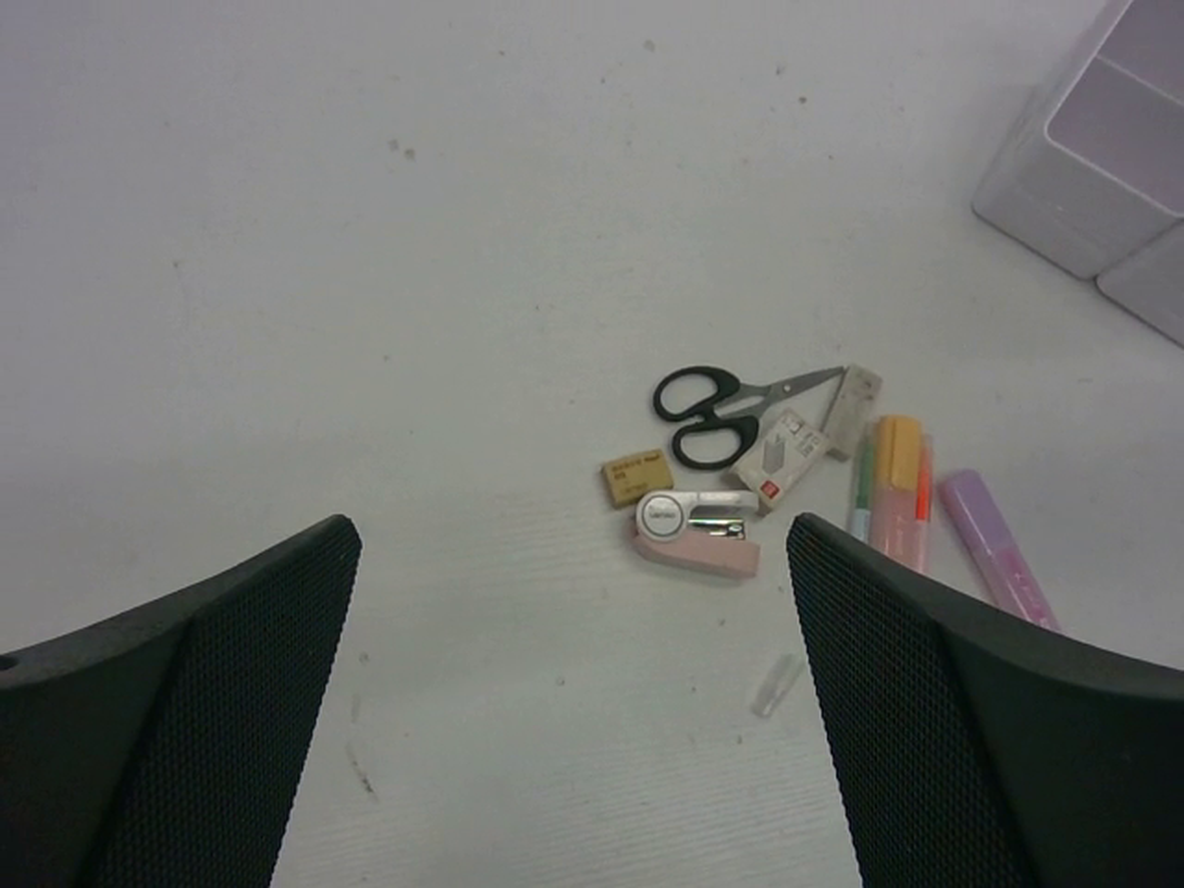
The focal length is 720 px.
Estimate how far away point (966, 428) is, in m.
0.417
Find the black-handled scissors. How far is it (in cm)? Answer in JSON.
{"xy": [742, 420], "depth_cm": 39.4}
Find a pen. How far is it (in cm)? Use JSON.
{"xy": [1012, 587], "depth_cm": 37.4}
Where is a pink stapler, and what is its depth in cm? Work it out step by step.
Position in the image: (672, 537)
Endpoints: (635, 533), (742, 535)
Span in the image = sqrt((742 - 635)**2 + (535 - 533)**2) = 107 px
True span ~ 5.5 cm
Distance = focal length * true span / span in the image = 720 * 5.5 / 107 = 37.0 cm
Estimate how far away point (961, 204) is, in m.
0.469
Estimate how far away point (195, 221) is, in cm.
39.3
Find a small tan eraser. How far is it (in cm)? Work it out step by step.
Position in the image: (631, 476)
Endpoints: (609, 486), (669, 466)
Span in the image = sqrt((669 - 609)**2 + (486 - 466)**2) = 63 px
True span ~ 3.3 cm
Distance = focal length * true span / span in the image = 720 * 3.3 / 63 = 37.7 cm
